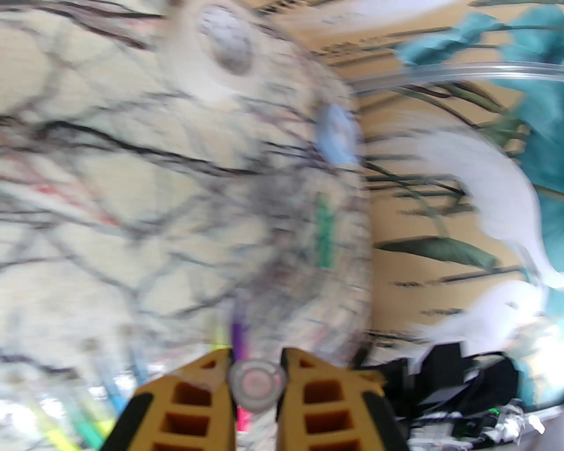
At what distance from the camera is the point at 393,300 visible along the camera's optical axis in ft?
2.33

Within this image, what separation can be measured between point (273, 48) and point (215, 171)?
0.23m

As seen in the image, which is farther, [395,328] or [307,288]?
[395,328]

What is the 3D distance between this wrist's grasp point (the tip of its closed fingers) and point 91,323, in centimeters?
13.2

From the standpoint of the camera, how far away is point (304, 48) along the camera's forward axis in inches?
18.36

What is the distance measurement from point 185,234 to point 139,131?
0.09m

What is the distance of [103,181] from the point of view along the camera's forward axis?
182 millimetres

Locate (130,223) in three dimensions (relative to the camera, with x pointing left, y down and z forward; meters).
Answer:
(0.091, 0.005, 0.199)

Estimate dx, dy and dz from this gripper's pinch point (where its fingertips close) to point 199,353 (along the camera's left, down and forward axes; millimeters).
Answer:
(46, 80, 153)

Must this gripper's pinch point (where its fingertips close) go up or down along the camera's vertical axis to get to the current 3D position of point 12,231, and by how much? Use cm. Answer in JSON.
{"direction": "up", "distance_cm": 3.7}

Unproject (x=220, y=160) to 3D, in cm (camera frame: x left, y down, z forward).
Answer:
(3.5, -5.4, 27.9)

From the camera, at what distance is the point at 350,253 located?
1.926ft

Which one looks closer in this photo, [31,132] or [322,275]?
[31,132]

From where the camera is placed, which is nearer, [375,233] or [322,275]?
[322,275]

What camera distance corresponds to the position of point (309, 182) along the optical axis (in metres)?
0.44

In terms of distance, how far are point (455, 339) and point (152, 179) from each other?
83.3 centimetres

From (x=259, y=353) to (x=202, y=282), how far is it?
0.426 feet

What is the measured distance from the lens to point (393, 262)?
706 mm

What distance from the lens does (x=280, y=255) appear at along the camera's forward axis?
1.186ft

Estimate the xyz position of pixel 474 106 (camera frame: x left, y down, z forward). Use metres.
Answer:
(-0.553, -0.278, 0.537)

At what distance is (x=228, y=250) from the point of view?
0.932ft

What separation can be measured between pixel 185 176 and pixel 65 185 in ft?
0.35

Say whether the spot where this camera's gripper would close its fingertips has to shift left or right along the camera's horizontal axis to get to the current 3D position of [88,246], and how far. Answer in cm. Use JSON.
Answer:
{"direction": "left", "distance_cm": 10.5}

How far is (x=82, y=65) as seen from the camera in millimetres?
160

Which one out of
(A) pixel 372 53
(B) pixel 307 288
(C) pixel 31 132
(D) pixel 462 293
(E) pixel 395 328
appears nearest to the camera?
(C) pixel 31 132

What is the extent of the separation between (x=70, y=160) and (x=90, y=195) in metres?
0.03

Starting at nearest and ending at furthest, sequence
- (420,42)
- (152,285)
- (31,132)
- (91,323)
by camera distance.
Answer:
(31,132) → (91,323) → (152,285) → (420,42)
